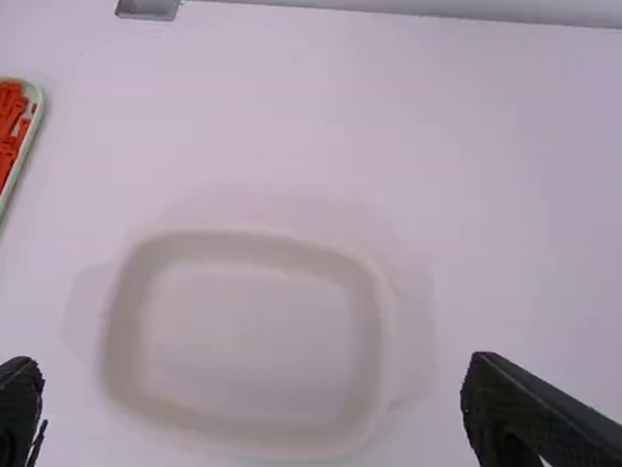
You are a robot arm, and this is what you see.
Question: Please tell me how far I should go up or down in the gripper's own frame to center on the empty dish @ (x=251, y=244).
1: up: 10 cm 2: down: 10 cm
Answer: 2

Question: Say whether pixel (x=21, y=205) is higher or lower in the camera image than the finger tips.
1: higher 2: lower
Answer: 1

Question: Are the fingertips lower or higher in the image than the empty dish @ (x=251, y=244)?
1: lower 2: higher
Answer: 1

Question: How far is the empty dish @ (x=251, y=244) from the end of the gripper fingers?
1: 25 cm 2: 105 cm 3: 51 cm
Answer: 1

